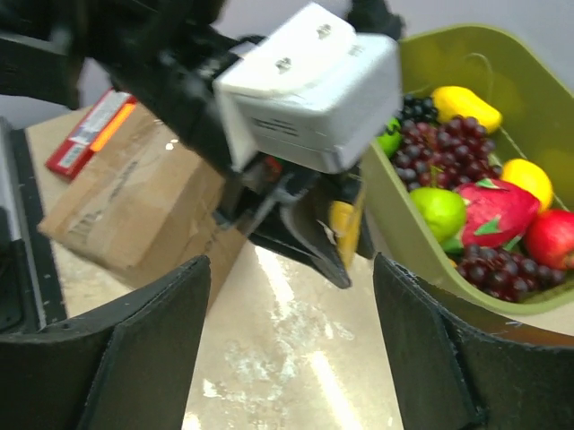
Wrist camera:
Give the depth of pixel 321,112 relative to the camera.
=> Approx. 9.4 cm.
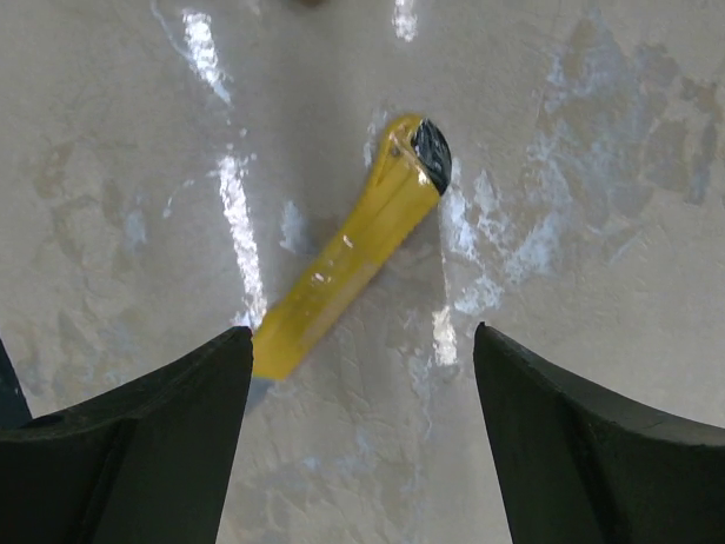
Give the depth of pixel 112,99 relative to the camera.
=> Approx. 18.2 cm.
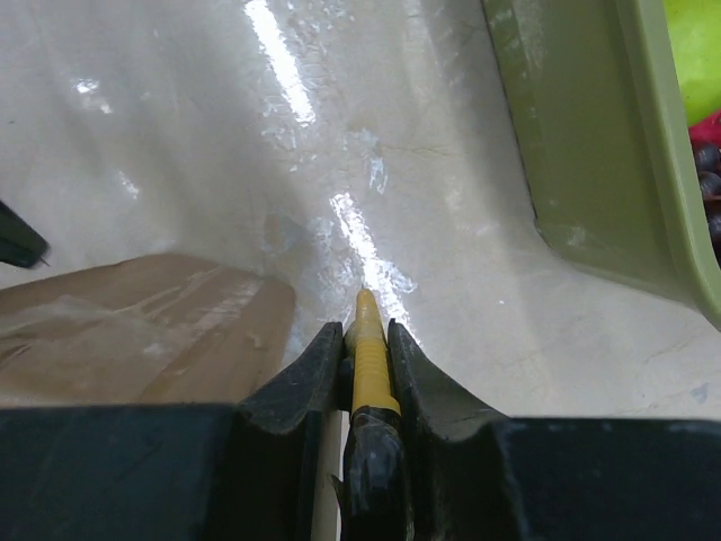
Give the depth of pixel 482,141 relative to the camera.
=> Approx. 31.7 cm.
